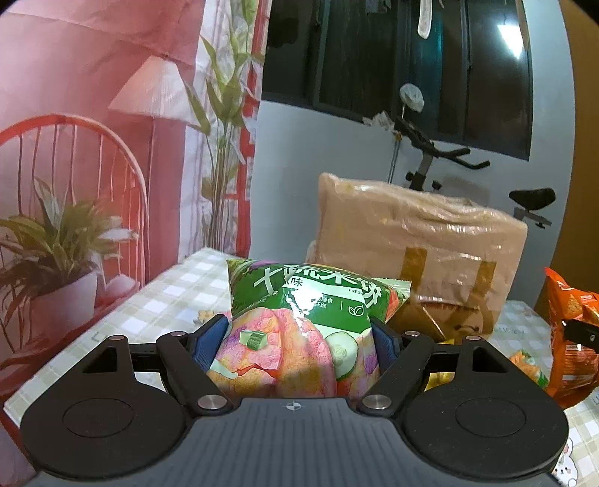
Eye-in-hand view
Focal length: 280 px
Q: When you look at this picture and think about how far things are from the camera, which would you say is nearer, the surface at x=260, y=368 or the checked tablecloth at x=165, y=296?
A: The surface at x=260, y=368.
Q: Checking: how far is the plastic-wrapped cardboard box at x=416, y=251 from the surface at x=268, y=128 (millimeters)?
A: 1062 mm.
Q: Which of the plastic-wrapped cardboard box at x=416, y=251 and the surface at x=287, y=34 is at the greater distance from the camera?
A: The surface at x=287, y=34.
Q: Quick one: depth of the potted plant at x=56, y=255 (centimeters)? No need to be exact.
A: 29 cm.
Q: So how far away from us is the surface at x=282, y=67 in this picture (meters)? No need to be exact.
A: 1.28 m.
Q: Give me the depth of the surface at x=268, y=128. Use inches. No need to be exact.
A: 46 in.
